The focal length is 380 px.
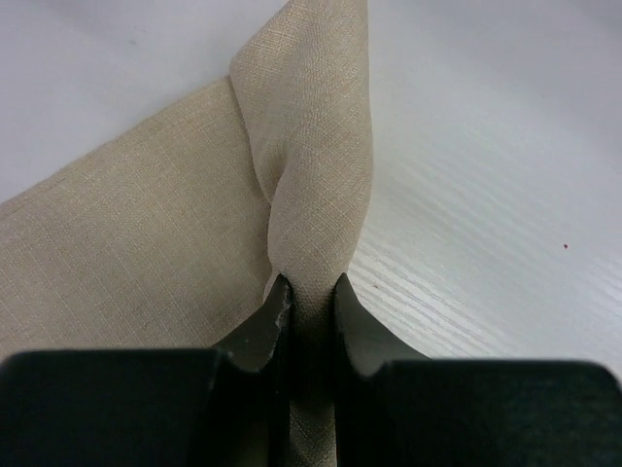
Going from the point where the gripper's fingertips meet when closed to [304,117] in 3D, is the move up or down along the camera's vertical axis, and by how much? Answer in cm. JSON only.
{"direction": "up", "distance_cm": 6.2}

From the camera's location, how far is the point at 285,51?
16.3cm

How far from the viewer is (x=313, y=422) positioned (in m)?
0.12

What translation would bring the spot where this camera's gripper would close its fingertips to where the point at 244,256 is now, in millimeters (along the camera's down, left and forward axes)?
(-10, 29, 14)

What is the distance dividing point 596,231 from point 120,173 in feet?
0.74

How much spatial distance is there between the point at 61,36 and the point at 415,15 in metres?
0.17

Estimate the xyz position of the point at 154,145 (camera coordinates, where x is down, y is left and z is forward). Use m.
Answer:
(-0.040, 0.072, 0.167)

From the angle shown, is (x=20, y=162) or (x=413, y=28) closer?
(x=20, y=162)

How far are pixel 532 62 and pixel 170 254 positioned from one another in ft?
0.68

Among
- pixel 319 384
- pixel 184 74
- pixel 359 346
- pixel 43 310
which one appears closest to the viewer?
pixel 359 346

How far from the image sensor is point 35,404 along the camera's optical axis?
0.03m

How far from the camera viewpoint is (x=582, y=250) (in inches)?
7.20

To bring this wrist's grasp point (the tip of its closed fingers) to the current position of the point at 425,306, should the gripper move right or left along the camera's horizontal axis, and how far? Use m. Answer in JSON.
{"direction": "right", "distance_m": 0.050}

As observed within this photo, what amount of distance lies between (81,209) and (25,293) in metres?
0.04

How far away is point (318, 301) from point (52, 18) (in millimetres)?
178

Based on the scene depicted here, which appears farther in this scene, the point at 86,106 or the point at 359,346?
the point at 86,106

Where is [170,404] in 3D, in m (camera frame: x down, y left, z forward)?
(0.014, 0.012, 0.032)

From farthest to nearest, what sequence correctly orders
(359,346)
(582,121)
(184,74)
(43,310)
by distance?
1. (582,121)
2. (184,74)
3. (43,310)
4. (359,346)

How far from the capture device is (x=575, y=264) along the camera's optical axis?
18.1 cm

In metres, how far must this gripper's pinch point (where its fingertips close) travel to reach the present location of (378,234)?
0.04

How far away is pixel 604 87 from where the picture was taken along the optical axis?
0.665 feet

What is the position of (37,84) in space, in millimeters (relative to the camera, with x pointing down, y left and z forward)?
(-67, 124, 167)

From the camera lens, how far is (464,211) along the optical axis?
179 mm

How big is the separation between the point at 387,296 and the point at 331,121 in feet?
0.26

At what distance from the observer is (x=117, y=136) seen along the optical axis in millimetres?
167

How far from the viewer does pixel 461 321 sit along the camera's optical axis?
170 mm

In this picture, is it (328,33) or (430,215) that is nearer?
(328,33)
